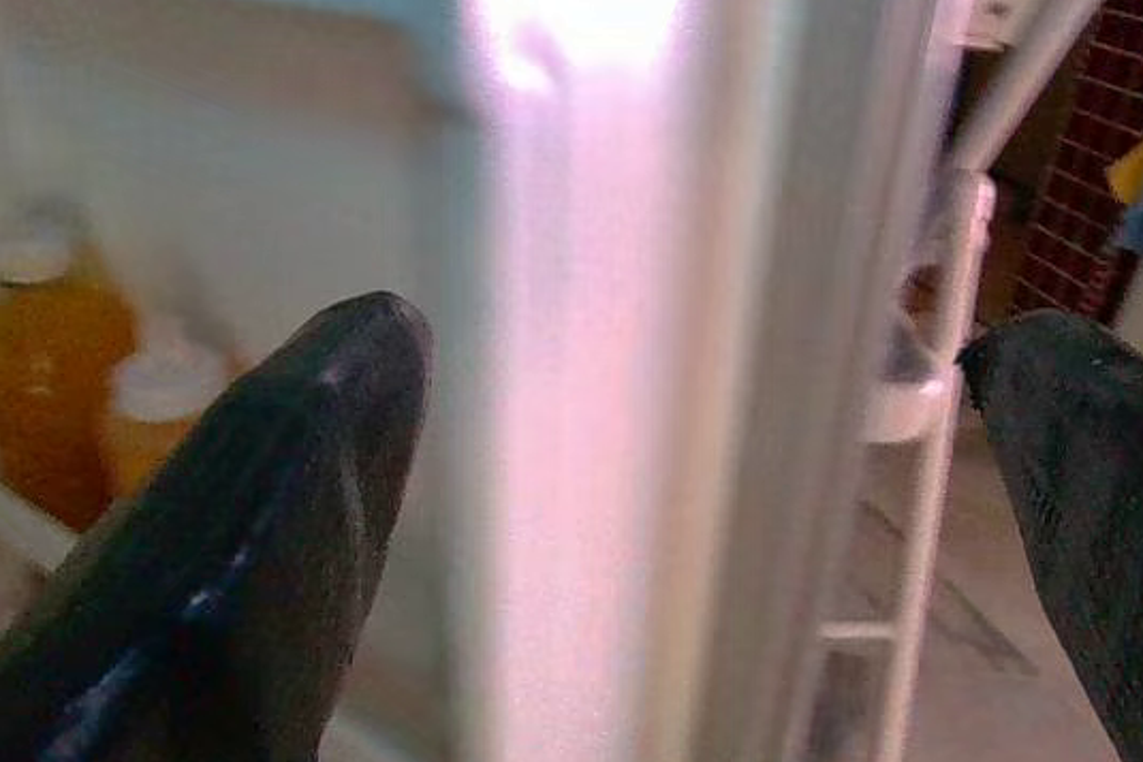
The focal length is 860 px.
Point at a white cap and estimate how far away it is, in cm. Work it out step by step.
Position in the image: (35, 252)
Edge pixels: (29, 225), (29, 282)
Apparent span = 282 − 225 = 57 px
Actual span ≈ 2.4 cm
Distance = focal length × actual span / apparent span = 860 × 2.4 / 57 = 36.2 cm
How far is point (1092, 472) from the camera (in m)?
0.077
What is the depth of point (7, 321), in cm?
35.7
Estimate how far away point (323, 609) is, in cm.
7.1
